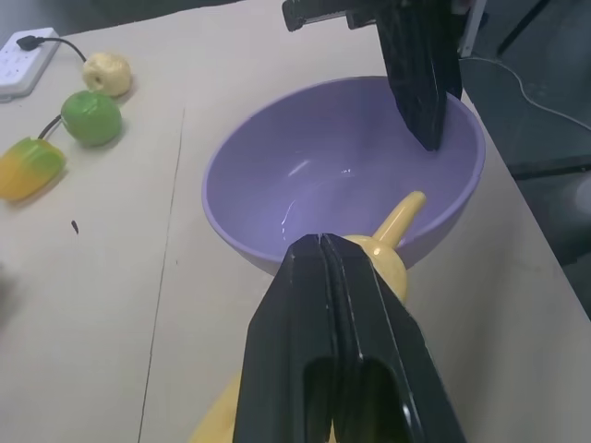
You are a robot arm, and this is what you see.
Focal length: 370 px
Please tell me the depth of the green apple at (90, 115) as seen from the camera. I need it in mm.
About 455mm.

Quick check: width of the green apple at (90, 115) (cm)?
About 7cm.

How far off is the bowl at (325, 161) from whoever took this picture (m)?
About 0.25m.

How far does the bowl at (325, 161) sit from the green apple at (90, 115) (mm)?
About 359mm.

